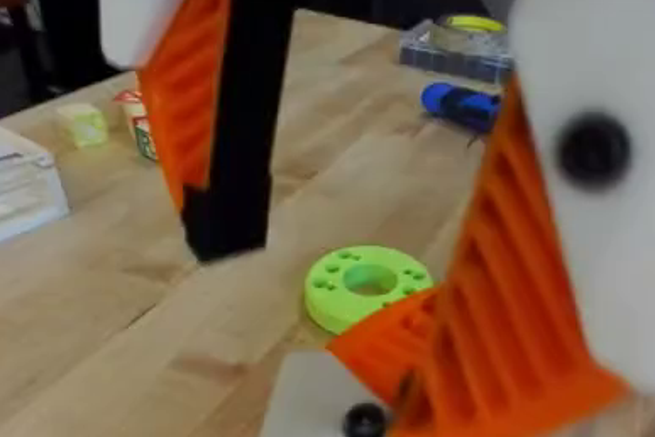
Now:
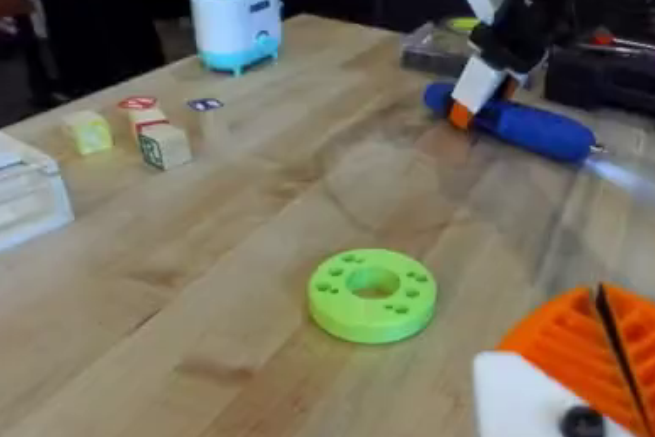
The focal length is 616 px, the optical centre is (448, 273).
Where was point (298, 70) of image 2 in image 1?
[296, 65]
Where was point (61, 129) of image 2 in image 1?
[57, 122]
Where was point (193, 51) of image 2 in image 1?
hidden
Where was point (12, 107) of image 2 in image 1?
[7, 99]
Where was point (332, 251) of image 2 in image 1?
[329, 248]
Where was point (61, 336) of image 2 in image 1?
[56, 329]
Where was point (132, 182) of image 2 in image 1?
[128, 175]
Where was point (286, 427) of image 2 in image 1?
hidden
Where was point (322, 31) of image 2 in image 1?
[320, 26]
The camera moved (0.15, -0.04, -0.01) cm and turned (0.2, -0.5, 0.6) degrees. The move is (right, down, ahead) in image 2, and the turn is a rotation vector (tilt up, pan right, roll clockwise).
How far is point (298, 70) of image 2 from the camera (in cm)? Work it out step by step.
Match in image 1: (296, 65)
Lens distortion: small
With the camera's turn undone = (296, 65) rotated by (-0.2, 0.5, -0.6) degrees = (300, 69)
Disparity in x = 300 - 298 = 2 px, too small to triangulate
Depth ≈ 81.7 cm
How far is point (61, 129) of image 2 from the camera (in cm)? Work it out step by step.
Match in image 1: (57, 122)
Lens distortion: small
With the camera's turn undone = (57, 122) rotated by (-0.2, 0.5, -0.6) degrees = (63, 129)
Disparity in x = 63 - 61 = 2 px, too small to triangulate
Depth ≈ 61.1 cm
